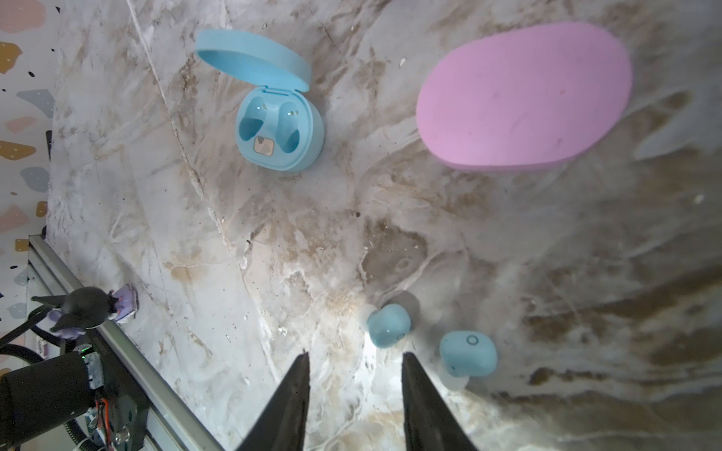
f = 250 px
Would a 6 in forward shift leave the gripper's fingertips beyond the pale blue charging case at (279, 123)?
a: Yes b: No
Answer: a
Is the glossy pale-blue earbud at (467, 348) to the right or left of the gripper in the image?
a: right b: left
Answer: a
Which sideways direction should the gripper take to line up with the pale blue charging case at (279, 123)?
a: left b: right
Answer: a
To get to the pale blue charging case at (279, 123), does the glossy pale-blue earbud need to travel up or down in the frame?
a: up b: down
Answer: a
